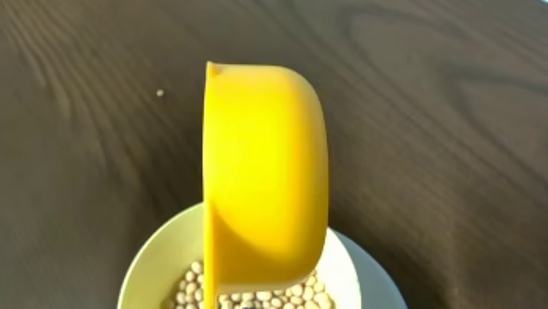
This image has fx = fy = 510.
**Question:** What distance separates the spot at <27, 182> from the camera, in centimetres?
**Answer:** Estimated at 41.2 cm.

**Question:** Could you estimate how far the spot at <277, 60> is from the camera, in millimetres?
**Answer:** Depth: 453 mm.

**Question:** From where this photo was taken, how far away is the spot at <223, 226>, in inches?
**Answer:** I'd say 3.9 in.

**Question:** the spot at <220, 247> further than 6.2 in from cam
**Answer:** no

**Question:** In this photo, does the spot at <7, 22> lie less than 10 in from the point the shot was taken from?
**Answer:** no

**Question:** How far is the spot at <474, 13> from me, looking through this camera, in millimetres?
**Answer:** Roughly 449 mm from the viewpoint.

